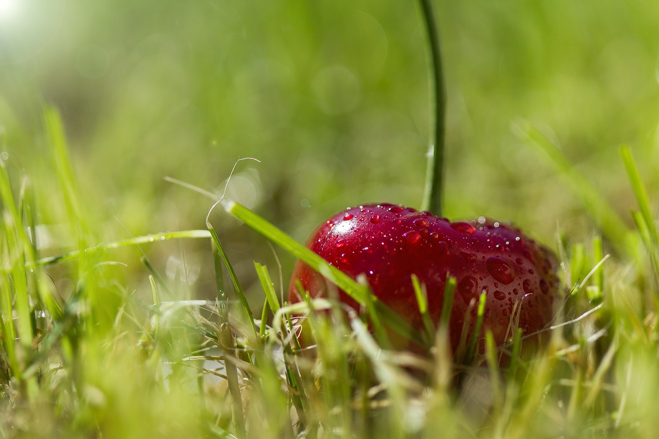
So how far away from us is the red cherry in this picture? Reply in plain English. Answer: The camera is separated from the red cherry by 0.077 metres.
Is pixel (293, 343) less than 0.2 metres away from where the picture was taken? Answer: Yes
Say the depth of the grass blade near (322, 268). Reply in plain English. Answer: The grass blade near (322, 268) lies at roughly 0.073 metres from the camera.
Roughly how far is the red cherry near (431, 261) from the grass blade near (322, 268) in the actual scene? Reply in plain English. Answer: The 3D distance between the red cherry near (431, 261) and the grass blade near (322, 268) comes to 0.011 metres.
Distance, pixel (405, 231) to pixel (412, 322)? Reply in plain English. Answer: Pixel (405, 231) and pixel (412, 322) are 0.009 metres apart.
In the actual world, pixel (405, 316) is how far from pixel (293, 343)? Reply in plain English. Answer: A string stretched from pixel (405, 316) to pixel (293, 343) would measure 0.011 metres.
Does pixel (405, 316) fall at a range of less than 0.033 metres from the camera? Answer: No
